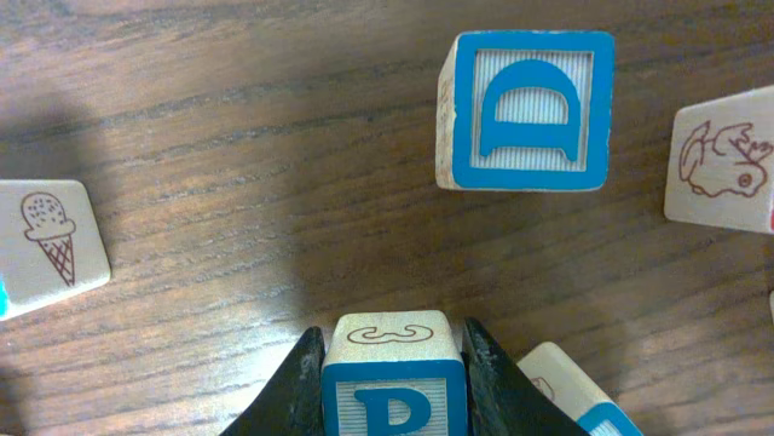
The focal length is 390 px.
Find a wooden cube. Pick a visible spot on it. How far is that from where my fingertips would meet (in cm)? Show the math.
Where the fingertips would meet: pixel (382, 360), depth ≈ 9.5 cm
Wooden cube: pixel (721, 161), depth ≈ 8.8 cm
Forward = object depth − fingertip depth = 8.8 − 9.5 = -0.7 cm
Right of the fingertips ≈ 7.6 cm
Down from the fingertips ≈ -4.7 cm
Total distance = √(forward² + right² + down²) = √((-0.7)² + 7.6² + (-4.7)²) = 9.0 cm
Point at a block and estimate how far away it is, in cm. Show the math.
Location: (525, 80)
Edges: (523, 190), (526, 32)
Apparent span = √((526 − 523)² + (190 − 32)²) = 158 px
Physical span ≈ 3.0 cm
Distance = focal length × physical span ÷ apparent span = 390 × 3.0 ÷ 158 = 7.4 cm
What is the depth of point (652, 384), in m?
0.110
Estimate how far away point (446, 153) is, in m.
0.083
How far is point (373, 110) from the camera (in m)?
0.106
